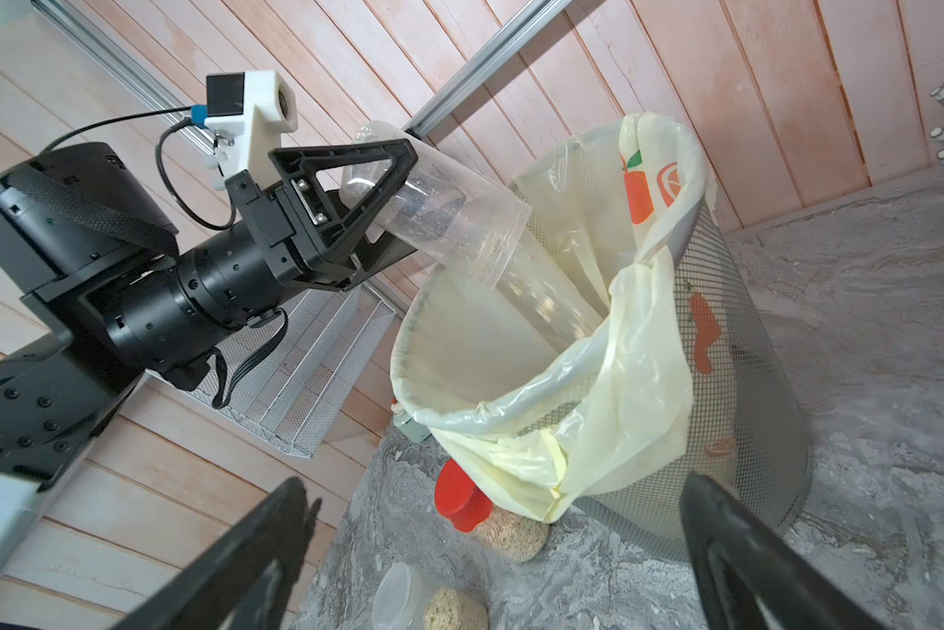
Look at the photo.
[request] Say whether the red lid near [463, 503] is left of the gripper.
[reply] Yep
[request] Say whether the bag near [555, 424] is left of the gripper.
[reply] Nope
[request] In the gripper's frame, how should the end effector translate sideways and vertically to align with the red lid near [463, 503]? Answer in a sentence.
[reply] The gripper should go 4.0 cm to the left and 27.2 cm down.
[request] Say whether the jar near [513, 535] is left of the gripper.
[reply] Nope
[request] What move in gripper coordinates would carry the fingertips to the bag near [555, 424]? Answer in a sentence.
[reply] Shift 2.7 cm to the right, 6.4 cm down and 8.5 cm forward.
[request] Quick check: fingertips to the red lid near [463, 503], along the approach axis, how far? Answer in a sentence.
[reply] In the pointing direction, the distance still to close between the jaws and the red lid near [463, 503] is 19.0 cm.
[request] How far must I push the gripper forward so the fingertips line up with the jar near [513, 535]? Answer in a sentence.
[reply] The along-axis distance from the fingertips to the jar near [513, 535] works out to 19.2 cm.
